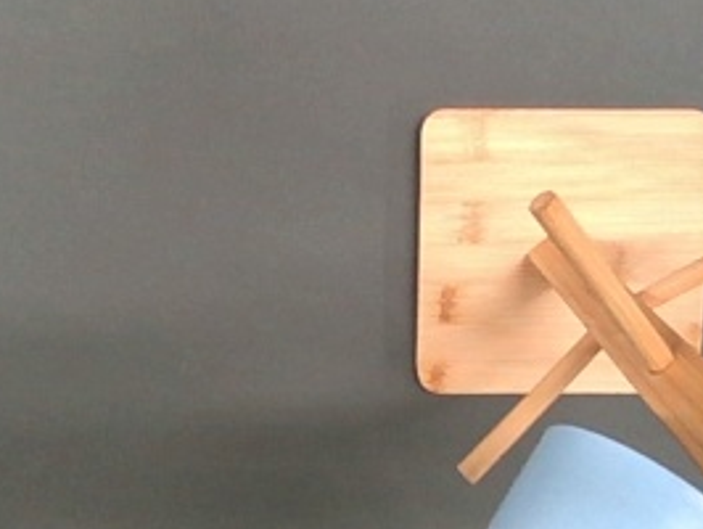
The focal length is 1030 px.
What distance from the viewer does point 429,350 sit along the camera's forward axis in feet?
1.90

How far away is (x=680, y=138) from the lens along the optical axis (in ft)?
1.82

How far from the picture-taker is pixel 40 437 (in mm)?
595

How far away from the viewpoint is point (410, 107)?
55.7 centimetres

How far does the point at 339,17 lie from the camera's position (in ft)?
1.79

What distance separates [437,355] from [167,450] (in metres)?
0.17

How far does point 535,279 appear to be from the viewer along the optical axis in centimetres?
57.1

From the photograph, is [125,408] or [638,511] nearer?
[638,511]

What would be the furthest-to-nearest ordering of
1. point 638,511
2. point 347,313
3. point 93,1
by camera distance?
point 347,313 → point 93,1 → point 638,511

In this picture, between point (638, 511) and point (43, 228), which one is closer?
point (638, 511)

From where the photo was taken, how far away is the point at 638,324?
34.7 cm

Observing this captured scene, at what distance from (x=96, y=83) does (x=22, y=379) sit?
176 mm

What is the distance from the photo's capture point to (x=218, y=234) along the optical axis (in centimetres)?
57.0

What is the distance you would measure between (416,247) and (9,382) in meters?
0.25

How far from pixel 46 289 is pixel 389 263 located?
0.20m

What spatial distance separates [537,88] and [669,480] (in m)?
0.32

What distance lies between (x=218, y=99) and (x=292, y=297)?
0.387 ft

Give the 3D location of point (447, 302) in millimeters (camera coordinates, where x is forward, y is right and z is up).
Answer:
(573, 53, -21)

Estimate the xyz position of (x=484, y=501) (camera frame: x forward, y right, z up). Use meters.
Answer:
(0.610, 0.079, -0.139)

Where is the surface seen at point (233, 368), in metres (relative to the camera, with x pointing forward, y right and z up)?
(0.588, -0.068, -0.060)

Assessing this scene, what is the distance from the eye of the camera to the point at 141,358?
0.59m

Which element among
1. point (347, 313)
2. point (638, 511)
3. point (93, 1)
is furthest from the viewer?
point (347, 313)
